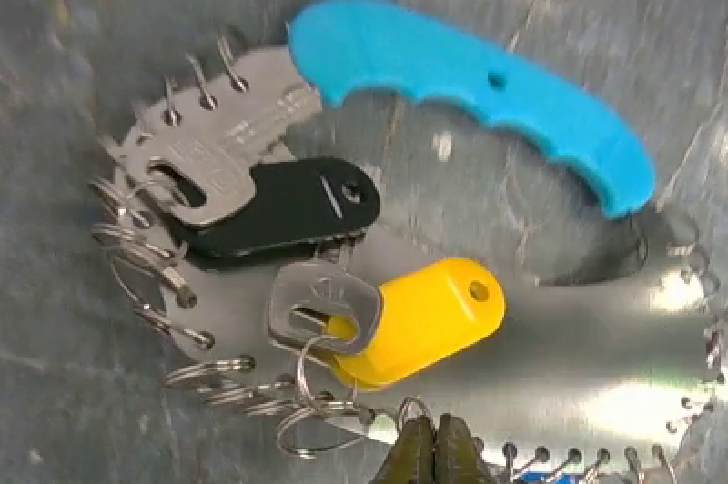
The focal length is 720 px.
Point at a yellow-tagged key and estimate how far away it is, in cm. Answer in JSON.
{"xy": [446, 306], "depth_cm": 17.1}
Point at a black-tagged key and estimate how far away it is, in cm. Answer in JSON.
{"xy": [321, 199], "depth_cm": 16.4}
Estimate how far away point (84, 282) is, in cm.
17.5
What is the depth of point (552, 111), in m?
0.210
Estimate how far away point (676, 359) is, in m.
0.224
